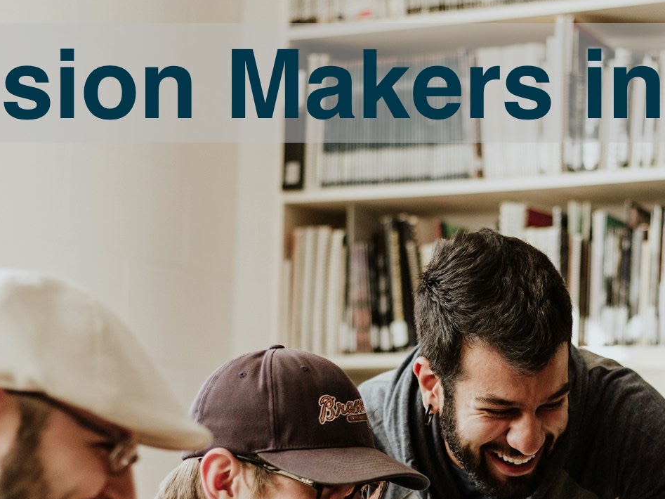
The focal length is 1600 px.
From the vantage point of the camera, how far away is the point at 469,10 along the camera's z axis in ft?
11.7

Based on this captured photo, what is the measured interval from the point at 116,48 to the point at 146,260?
1.56 feet

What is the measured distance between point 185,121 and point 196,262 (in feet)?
1.09

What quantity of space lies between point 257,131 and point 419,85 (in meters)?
0.50

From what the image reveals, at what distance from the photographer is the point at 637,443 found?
2.18 meters

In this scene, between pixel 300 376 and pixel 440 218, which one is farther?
pixel 440 218

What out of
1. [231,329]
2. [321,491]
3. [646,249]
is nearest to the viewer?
[321,491]

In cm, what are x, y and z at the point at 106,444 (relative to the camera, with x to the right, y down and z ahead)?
(-17, 15, 123)

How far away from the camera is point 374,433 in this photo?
7.20ft

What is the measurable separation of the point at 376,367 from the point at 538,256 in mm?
1435

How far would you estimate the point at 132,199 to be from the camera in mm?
3659

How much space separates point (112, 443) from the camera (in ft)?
4.05

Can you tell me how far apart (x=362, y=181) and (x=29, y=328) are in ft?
8.09

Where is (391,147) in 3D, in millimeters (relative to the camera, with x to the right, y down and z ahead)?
(134, -228, 3614)

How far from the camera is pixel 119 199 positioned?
3626 mm

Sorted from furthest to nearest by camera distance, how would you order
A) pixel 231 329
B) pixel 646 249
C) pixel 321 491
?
pixel 231 329 → pixel 646 249 → pixel 321 491

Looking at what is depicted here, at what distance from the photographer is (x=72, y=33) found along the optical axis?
355cm

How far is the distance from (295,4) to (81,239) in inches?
30.3

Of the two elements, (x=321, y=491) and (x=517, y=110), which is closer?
(x=321, y=491)

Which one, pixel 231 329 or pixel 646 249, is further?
pixel 231 329

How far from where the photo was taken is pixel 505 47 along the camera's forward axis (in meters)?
3.64

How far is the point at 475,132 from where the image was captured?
354 centimetres

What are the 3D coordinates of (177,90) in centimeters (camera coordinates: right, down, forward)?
(-36, -38, 387)
